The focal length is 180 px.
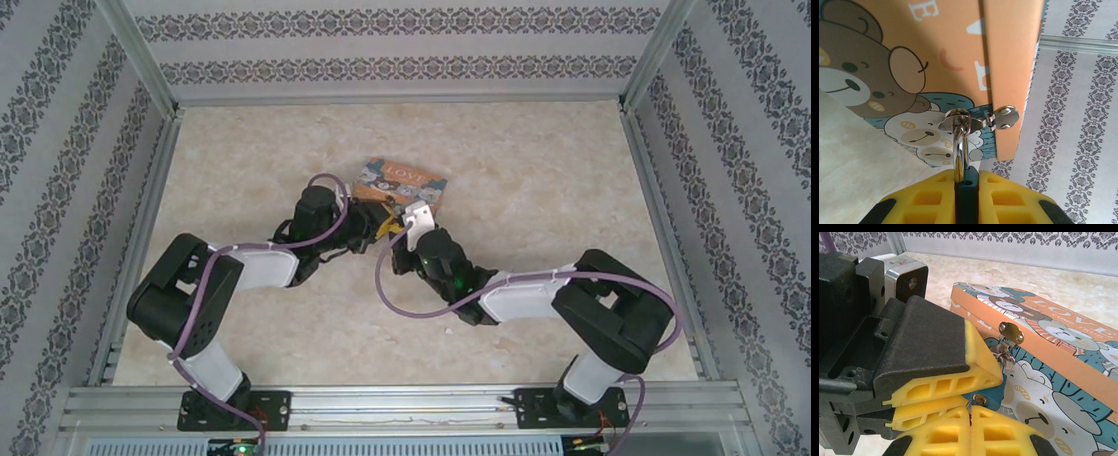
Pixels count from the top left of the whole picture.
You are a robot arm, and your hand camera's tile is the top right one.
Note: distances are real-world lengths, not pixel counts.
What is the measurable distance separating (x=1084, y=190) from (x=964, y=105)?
28.23 inches

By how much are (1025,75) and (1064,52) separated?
0.76 meters

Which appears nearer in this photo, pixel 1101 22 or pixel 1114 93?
pixel 1101 22

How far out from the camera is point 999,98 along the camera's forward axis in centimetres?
6.9

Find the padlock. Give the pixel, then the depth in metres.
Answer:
[968, 179], 0.075 metres

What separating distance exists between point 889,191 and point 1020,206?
0.597 feet

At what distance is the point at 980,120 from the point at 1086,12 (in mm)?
654

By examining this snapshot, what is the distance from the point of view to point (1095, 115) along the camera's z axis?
2.075ft

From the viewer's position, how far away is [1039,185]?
2.130 ft

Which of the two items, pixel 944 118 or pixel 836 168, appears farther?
pixel 836 168

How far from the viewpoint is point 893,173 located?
7.83 inches

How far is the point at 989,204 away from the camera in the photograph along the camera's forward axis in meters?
0.06

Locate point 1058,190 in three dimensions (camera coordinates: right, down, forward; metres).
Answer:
(0.322, 0.269, 0.631)

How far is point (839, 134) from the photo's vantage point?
13.1cm

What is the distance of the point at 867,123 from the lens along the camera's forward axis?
152 millimetres

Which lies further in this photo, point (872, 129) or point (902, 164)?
point (902, 164)

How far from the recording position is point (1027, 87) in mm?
64

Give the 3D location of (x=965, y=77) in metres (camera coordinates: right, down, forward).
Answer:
(0.000, -0.012, 0.061)

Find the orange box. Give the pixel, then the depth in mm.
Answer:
(950, 50), 52 mm
